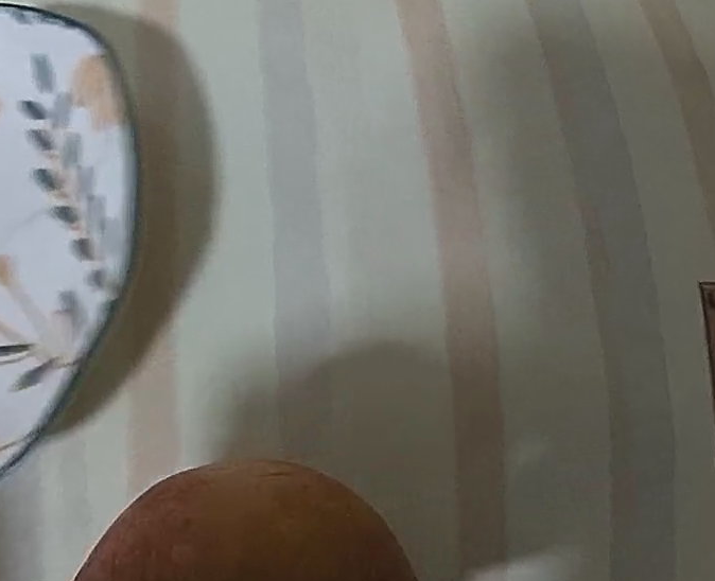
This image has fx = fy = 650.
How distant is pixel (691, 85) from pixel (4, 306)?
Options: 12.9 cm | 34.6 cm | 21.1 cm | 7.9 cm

21.1 cm

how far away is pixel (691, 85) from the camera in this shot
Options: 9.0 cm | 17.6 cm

17.6 cm

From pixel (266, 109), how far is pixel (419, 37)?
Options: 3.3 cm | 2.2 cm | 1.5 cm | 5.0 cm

5.0 cm

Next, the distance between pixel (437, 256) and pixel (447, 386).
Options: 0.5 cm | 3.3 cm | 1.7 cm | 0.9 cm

3.3 cm

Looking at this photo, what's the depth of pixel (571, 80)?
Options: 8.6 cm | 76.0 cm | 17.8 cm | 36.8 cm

17.8 cm

